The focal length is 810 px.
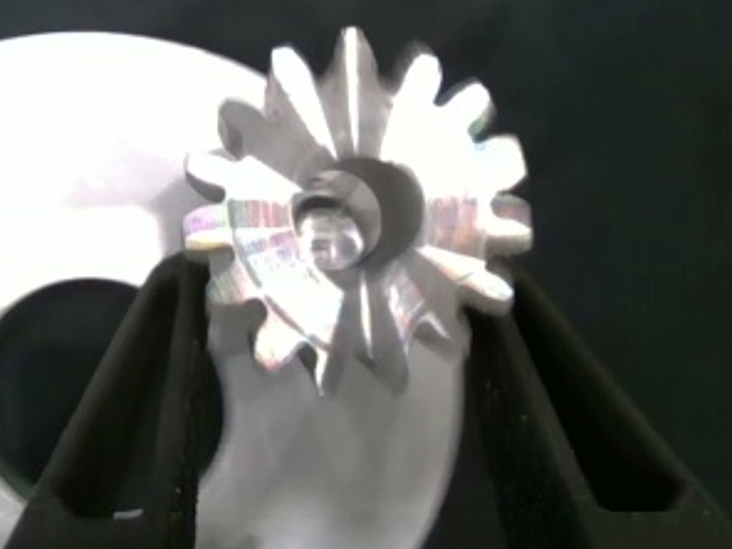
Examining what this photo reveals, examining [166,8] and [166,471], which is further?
[166,8]

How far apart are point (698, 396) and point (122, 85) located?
0.127m

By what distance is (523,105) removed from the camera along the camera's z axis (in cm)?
15.4

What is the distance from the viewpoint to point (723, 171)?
0.161 metres

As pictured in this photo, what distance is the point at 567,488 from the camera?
0.081m

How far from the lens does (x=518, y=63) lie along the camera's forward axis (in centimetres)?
15.3

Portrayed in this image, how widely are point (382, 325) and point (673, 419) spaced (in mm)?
94

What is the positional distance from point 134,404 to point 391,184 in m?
0.040

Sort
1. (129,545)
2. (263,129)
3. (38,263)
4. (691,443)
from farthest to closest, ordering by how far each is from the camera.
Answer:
(691,443) → (38,263) → (263,129) → (129,545)

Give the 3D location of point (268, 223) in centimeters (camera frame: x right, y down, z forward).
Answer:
(-1.2, -0.6, 9.7)

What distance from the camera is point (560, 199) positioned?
15.8 centimetres

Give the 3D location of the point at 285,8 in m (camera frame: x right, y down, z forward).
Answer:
(-0.015, -0.048, 0.146)

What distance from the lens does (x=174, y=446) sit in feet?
0.268

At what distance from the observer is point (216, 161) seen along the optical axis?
10.0 centimetres

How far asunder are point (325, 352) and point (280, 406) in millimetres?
53

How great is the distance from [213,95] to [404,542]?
0.092 m

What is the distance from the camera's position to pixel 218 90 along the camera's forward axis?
0.142 metres

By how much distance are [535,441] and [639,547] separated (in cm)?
1.7

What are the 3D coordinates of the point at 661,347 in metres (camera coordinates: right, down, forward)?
(0.057, 0.015, 0.166)

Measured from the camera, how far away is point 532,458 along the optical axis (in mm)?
91

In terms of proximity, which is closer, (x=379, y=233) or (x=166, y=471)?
(x=166, y=471)

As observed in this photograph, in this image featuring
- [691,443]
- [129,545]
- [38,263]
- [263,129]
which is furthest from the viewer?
[691,443]

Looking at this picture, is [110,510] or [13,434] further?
[13,434]
